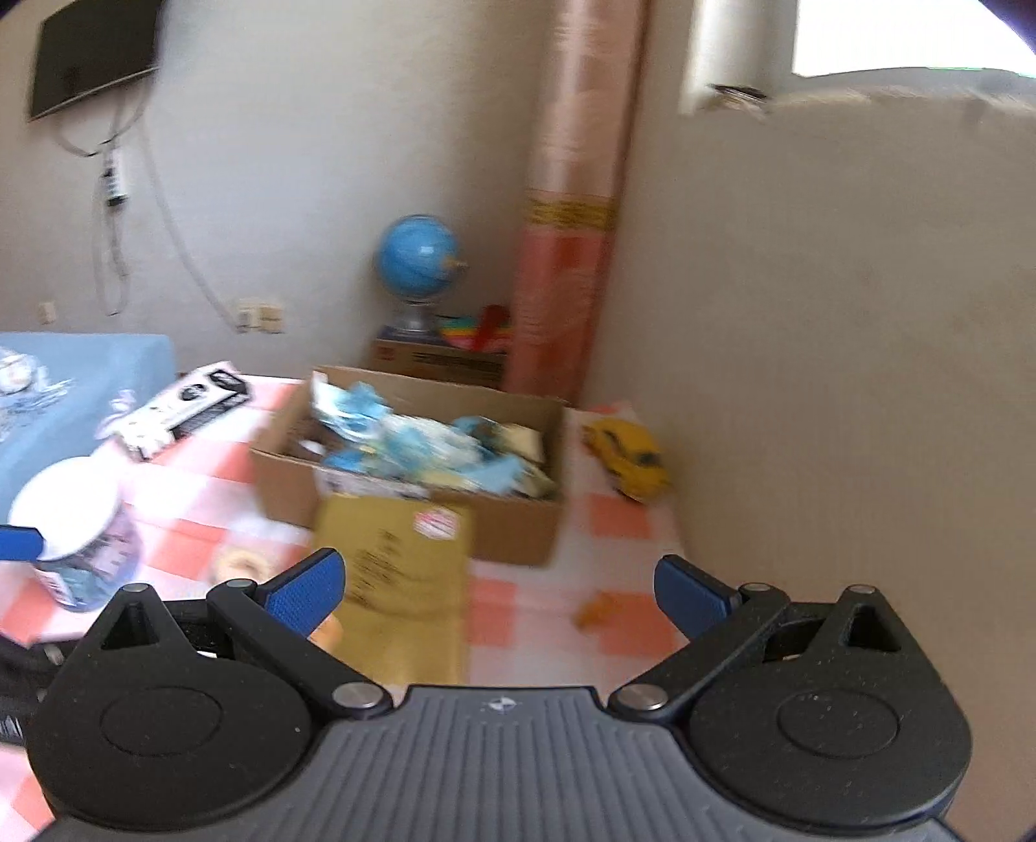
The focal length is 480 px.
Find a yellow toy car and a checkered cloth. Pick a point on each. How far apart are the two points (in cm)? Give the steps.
Yellow toy car: pixel (623, 445), depth ~ 42.6 cm
Checkered cloth: pixel (195, 507), depth ~ 33.9 cm
Offset in the image plane ~ 36.7 cm
Depth offset = 42.6 - 33.9 = 8.7 cm
Distance = sqrt(offset in the image plane**2 + depth offset**2) = sqrt(36.7**2 + 8.7**2) = 37.7 cm
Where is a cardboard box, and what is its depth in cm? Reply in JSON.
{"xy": [516, 530], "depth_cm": 31.6}
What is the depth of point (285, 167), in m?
1.05
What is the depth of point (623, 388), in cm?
64.8
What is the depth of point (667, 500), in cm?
42.3
